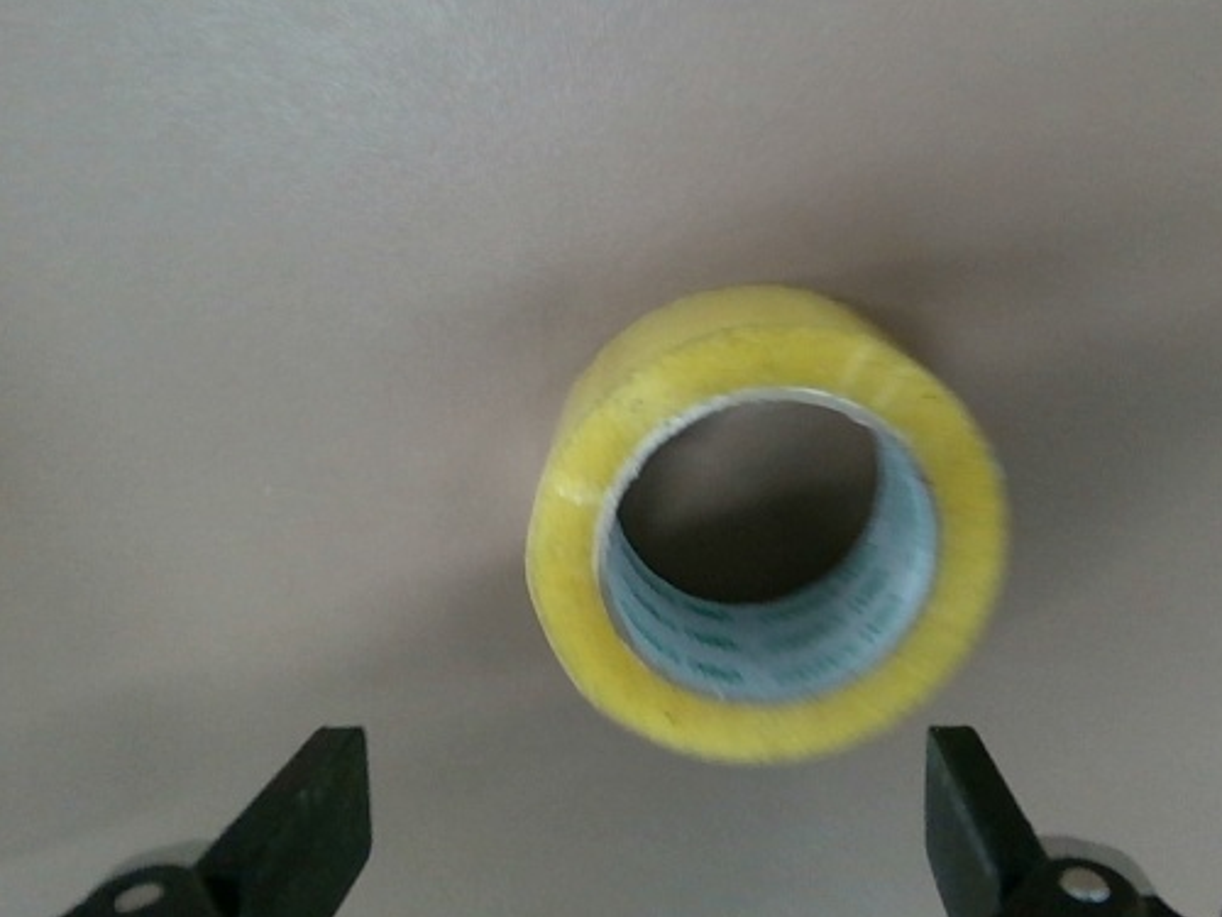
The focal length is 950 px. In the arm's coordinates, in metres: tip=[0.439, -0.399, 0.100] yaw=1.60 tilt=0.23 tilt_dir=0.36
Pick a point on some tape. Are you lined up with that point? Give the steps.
Tape: at (790, 678)
Spot straight below the gripper: (643, 520)
Gap right in the picture ≈ 0.032 m
Gap up in the picture ≈ -0.021 m
Picture right, in the arm's axes = (cos(yaw), sin(yaw)) = (cos(1.60), sin(1.60)) = (-0.029, 1.000)
Picture up, in the arm's axes = (-sin(yaw), cos(yaw)) = (-1.000, -0.029)
Move = gap right × picture right + gap up × picture up = 0.032 × (-0.029, 1.000) + (-0.021) × (-1.000, -0.029) = (0.020, 0.033) m
Target = tip + move = (0.439, -0.399) + (0.020, 0.033) = (0.459, -0.366) m
Length of the move = √(0.020² + 0.033²) = 0.039 m
Lined up (within 0.02 m)? 0.039 ≥ 0.02, so no
